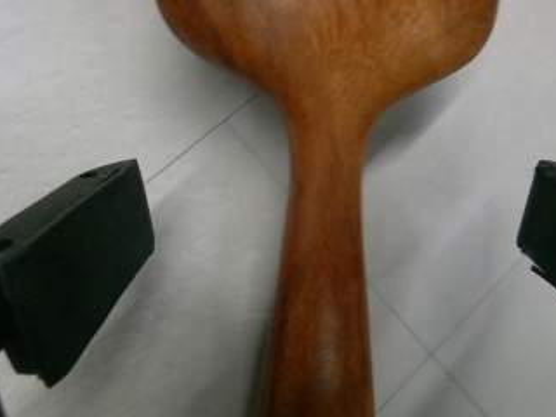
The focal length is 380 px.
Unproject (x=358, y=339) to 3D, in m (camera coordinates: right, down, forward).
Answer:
(0.016, 0.025, 0.071)

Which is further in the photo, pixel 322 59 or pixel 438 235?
pixel 438 235

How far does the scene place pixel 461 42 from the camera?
73 mm

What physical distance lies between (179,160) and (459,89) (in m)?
0.091

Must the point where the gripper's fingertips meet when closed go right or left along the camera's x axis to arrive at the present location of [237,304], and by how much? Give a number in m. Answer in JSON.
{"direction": "left", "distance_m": 0.025}

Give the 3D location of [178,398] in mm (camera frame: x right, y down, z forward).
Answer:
(-27, 52, 105)

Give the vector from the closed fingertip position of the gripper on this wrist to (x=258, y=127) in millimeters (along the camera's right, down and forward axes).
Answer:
(-20, -20, 6)

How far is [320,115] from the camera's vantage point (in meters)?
0.071

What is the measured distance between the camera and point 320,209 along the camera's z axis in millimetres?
72

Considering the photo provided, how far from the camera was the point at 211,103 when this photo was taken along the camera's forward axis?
0.113 metres

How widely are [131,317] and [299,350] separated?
5.1 cm

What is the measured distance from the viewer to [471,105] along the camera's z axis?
0.117 meters

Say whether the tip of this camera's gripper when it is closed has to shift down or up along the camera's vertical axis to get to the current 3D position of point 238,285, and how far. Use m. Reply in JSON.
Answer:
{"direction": "down", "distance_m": 0.027}

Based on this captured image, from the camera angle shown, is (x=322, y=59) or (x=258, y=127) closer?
(x=322, y=59)

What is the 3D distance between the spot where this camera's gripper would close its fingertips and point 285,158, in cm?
1.6

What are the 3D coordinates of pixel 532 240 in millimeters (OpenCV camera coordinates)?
(57, 7, 79)

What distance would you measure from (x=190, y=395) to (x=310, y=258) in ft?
0.202

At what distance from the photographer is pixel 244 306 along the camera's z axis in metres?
0.108

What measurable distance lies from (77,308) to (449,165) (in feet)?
0.344

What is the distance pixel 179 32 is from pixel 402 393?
4.40 inches

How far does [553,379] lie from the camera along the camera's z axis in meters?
0.111

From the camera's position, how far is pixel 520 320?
112 mm

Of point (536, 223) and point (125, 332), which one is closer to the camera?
point (536, 223)

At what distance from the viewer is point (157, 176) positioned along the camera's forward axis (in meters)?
0.111

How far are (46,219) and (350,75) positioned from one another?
5.7 centimetres
